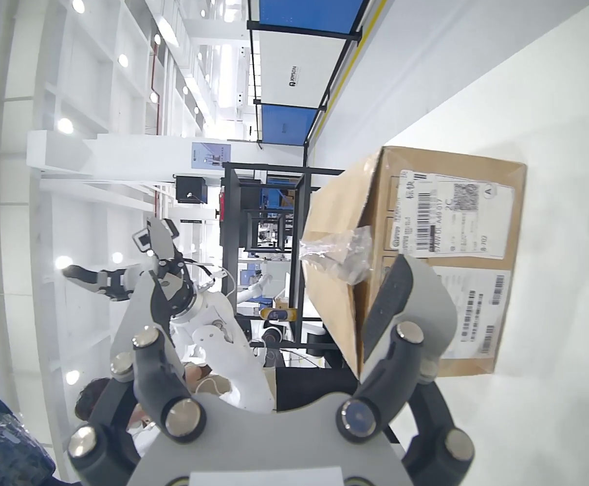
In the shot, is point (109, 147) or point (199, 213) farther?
point (199, 213)

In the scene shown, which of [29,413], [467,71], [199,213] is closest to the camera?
[467,71]

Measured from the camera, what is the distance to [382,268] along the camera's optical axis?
9.16 inches

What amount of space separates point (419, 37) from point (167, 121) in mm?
4470

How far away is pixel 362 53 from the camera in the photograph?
2.31 meters

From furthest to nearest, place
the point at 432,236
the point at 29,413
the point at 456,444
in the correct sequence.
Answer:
the point at 29,413, the point at 432,236, the point at 456,444

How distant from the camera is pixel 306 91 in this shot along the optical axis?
3.21 metres

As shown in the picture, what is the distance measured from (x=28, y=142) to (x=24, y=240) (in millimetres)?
1257

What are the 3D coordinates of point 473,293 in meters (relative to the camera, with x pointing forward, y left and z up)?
(0.247, -0.187, -0.055)

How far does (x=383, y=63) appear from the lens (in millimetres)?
1889

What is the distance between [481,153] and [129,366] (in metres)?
0.39

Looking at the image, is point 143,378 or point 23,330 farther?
point 23,330

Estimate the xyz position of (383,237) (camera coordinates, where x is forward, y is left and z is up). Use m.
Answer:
(0.230, -0.084, 0.001)

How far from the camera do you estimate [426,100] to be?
4.534 ft

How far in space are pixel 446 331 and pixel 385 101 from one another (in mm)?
2188

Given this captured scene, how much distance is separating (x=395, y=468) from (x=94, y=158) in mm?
4914

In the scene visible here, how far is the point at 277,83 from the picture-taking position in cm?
306.6

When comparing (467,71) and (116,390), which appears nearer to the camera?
(116,390)

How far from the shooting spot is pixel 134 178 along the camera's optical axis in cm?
366.9

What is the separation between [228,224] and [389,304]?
38.43 inches

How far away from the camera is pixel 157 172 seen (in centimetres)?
374.2

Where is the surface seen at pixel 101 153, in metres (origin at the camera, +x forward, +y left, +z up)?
(3.535, 3.082, 1.397)

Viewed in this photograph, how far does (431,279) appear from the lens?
88 millimetres
